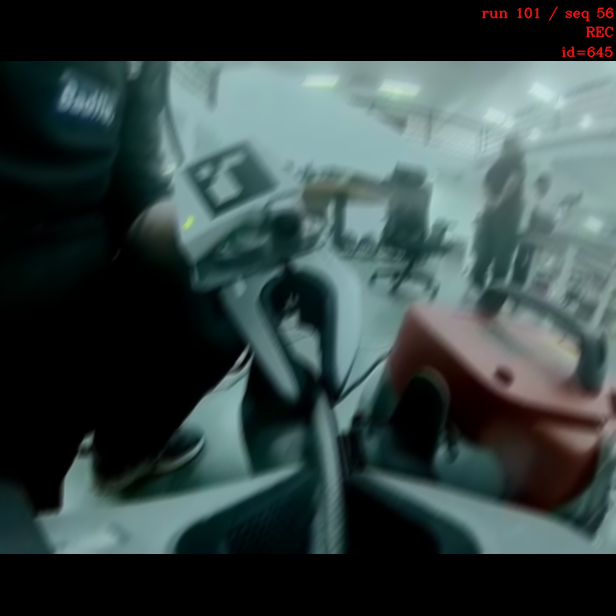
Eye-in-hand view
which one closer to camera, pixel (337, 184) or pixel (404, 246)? pixel (337, 184)
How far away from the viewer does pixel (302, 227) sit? 0.18 m
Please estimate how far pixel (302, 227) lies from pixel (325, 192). 1.41 m
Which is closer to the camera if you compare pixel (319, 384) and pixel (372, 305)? pixel (319, 384)
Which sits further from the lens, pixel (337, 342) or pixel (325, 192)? pixel (325, 192)
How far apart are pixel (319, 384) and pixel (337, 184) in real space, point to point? 1.44 m
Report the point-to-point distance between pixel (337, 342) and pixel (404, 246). 1.77 m
